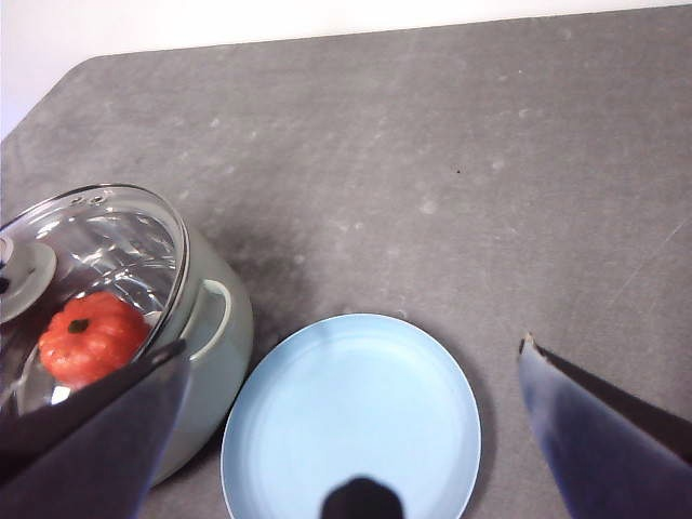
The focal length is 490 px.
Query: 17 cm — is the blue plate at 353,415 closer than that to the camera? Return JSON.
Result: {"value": false}
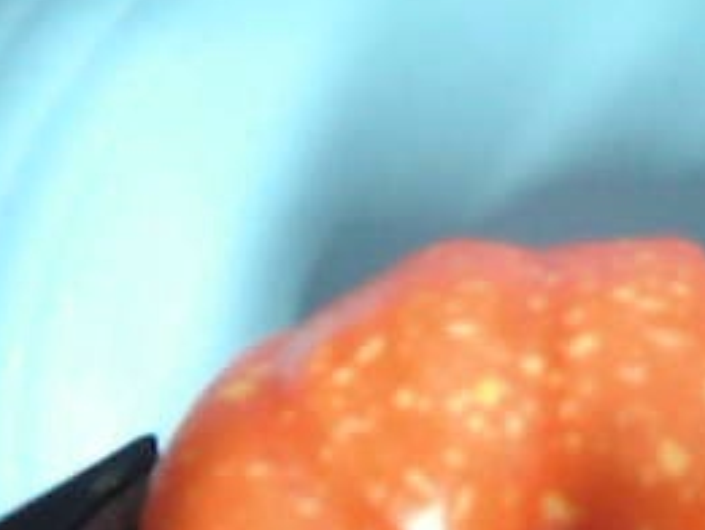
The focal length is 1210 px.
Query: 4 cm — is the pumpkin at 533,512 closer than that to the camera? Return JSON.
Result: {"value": false}
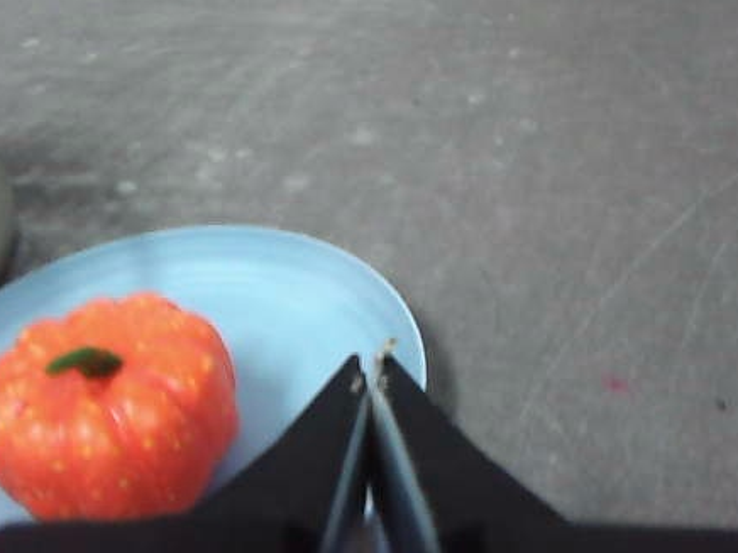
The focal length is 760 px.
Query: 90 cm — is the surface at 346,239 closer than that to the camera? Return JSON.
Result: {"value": true}
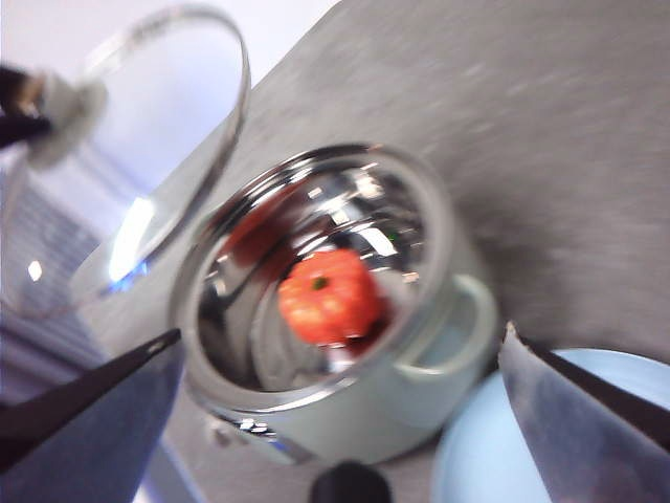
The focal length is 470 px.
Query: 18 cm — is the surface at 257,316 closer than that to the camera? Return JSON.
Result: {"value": false}
